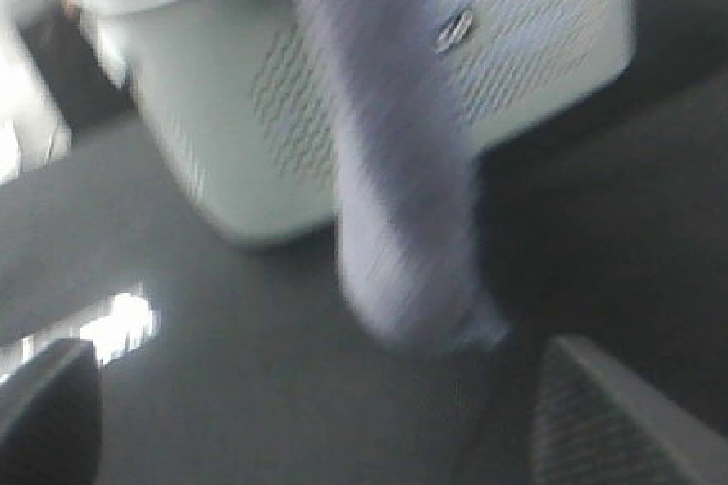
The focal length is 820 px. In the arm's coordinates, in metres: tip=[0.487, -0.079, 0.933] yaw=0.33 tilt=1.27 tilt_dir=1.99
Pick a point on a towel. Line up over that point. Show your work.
Towel: pixel (382, 97)
Spot straight below the gripper: below the picture
Error right in the picture: about 0.014 m
Error up in the picture: about 0.096 m
Picture right, in the arm's axes = (cos(yaw), sin(yaw)) = (cos(0.33), sin(0.33)) = (0.946, 0.324)
Picture up, in the arm's axes = (-sin(yaw), cos(yaw)) = (-0.324, 0.946)
Move = error right * picture right + error up * picture up = 0.014 * (0.946, 0.324) + 0.096 * (-0.324, 0.946) = (-0.018, 0.095) m
New position = tip + move = (0.487, -0.079) + (-0.018, 0.095) = (0.469, 0.016) m
Distance to move = sqrt((-0.018)^2 + 0.095^2) = 0.097 m
Lined up before moving (within 0.02 m)? 0.097 >= 0.02, so no
